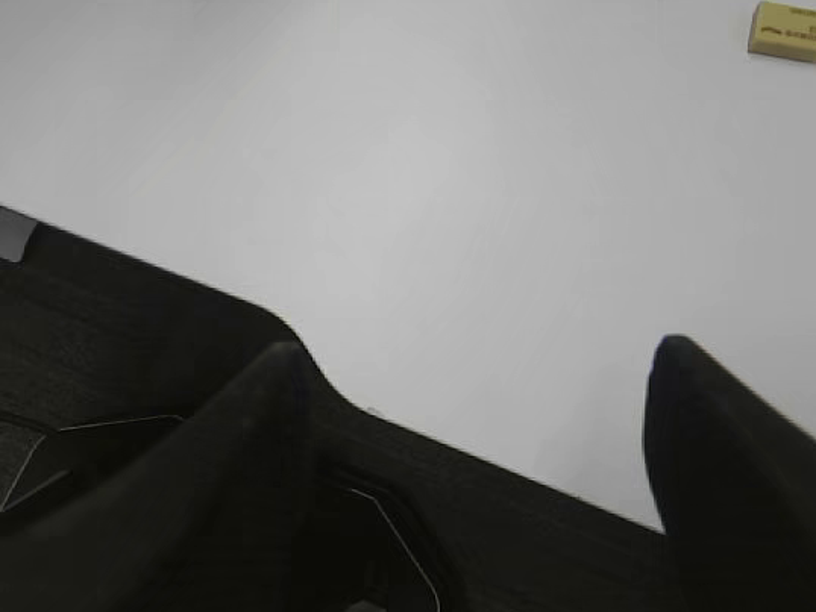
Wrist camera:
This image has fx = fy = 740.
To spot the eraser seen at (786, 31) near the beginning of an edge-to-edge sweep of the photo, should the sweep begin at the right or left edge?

right

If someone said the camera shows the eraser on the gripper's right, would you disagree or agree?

agree

